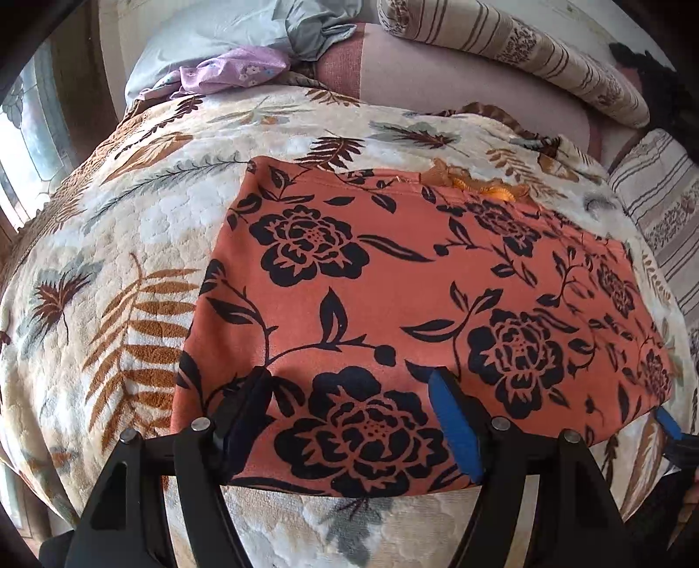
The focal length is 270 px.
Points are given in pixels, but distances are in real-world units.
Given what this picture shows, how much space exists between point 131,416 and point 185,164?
0.967 feet

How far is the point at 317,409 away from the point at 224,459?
0.187 ft

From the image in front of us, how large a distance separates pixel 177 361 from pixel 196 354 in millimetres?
42

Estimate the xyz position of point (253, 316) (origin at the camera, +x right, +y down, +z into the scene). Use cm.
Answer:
(-5.0, 0.8, 13.5)

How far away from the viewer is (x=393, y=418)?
0.113m

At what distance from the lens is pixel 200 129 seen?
1.061ft

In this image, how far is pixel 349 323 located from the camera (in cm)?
13.9

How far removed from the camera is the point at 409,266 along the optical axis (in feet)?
0.540

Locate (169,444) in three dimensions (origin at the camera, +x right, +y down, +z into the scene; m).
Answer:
(-0.058, 0.047, 0.064)

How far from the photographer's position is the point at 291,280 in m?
0.150

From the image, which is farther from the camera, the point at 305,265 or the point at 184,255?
the point at 184,255

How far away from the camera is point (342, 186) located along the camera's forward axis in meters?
0.210

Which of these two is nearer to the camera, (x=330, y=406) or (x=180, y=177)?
(x=330, y=406)

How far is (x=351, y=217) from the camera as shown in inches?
7.38

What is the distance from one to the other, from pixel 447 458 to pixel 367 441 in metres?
0.039

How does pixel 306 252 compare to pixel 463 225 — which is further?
pixel 463 225

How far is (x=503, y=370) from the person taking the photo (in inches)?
5.05

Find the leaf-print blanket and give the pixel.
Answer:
(109, 261)
